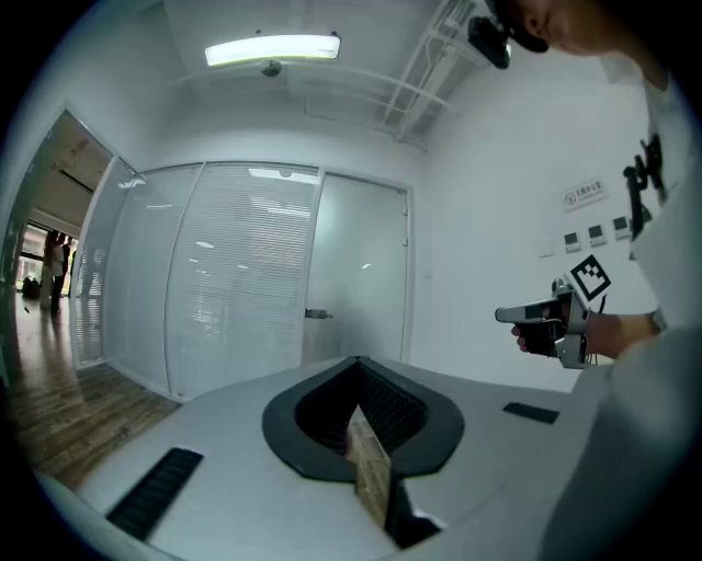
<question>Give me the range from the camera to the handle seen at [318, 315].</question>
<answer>54.1 inches</answer>
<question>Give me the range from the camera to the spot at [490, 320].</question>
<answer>43.1 inches</answer>
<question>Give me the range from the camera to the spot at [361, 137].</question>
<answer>78.3 inches</answer>
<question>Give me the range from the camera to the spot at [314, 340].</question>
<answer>52.6 inches</answer>
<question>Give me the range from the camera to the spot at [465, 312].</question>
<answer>52.8 inches</answer>
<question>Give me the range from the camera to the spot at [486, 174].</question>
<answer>49.2 inches</answer>
